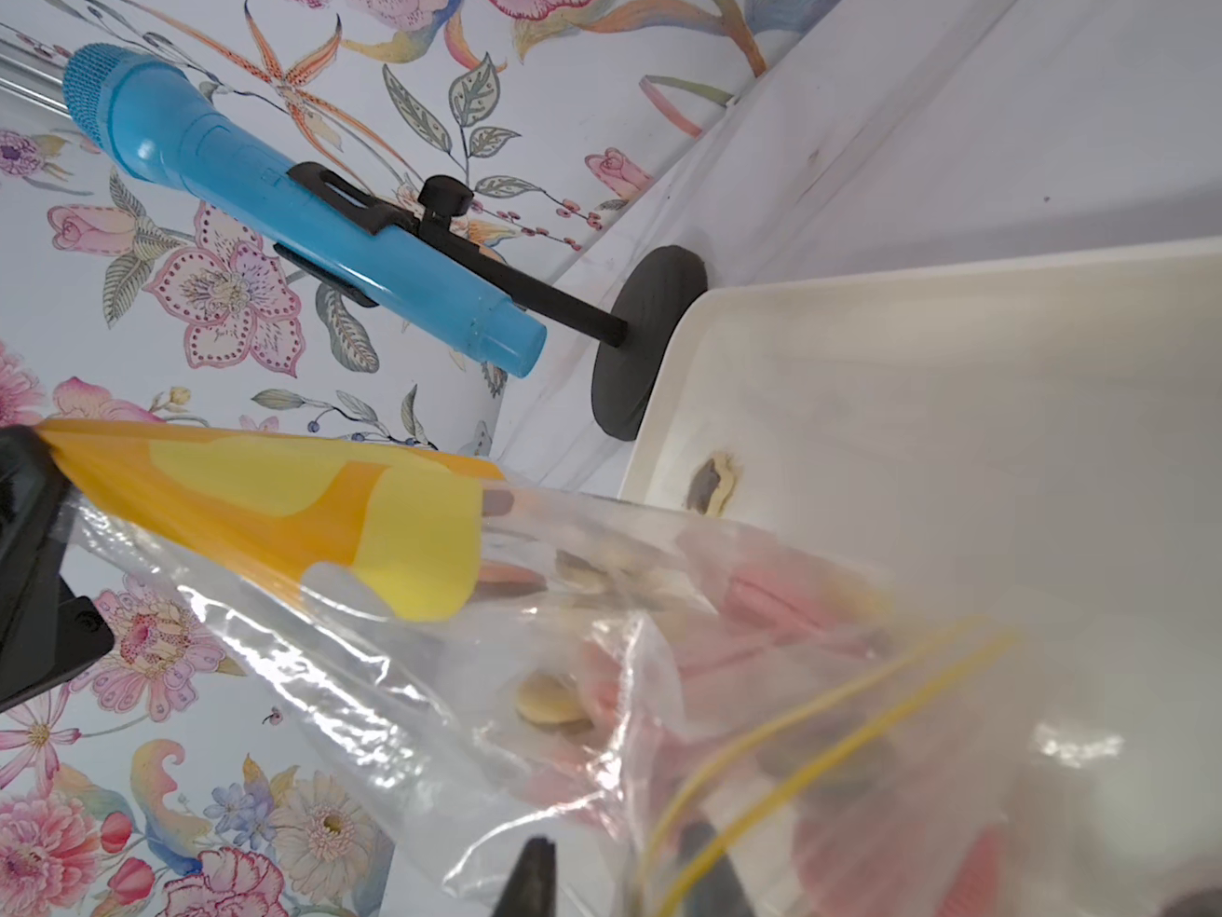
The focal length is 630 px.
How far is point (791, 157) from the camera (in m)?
0.290
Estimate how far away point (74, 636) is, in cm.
19.6
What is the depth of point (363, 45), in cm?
45.0
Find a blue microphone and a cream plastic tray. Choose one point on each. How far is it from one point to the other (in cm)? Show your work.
Blue microphone: at (140, 110), depth ≈ 26.9 cm
Cream plastic tray: at (1183, 456), depth ≈ 12.2 cm
Offset across the image ≈ 34.9 cm
Depth offset = 26.9 − 12.2 = 14.7 cm
Straight-line distance = √(offset across the image² + depth offset²) = √(34.9² + 14.7²) = 37.9 cm
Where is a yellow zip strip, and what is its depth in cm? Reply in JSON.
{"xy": [712, 855], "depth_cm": 8.7}
